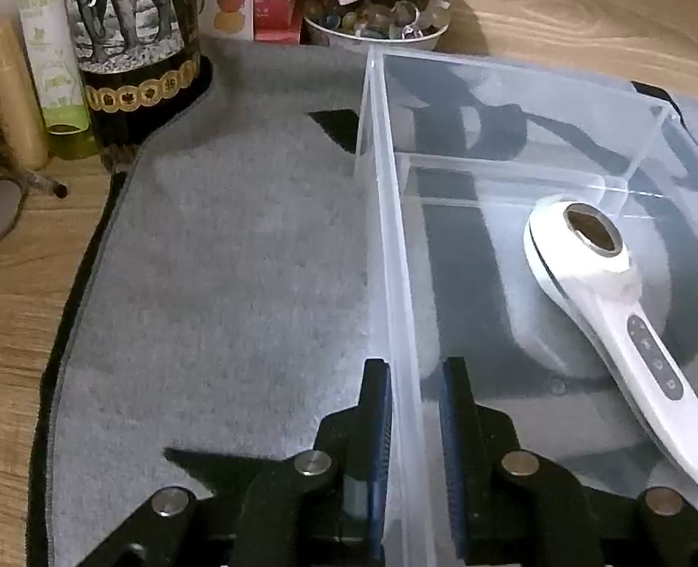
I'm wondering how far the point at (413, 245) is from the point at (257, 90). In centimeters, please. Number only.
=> 14.4
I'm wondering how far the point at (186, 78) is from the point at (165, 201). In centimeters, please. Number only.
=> 6.5
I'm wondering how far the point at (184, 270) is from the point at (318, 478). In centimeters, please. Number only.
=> 14.8
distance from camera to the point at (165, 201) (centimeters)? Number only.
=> 22.0
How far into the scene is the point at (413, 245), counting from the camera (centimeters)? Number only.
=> 21.7
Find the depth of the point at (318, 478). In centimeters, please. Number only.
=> 7.6
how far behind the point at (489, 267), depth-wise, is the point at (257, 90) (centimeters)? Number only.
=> 5.6
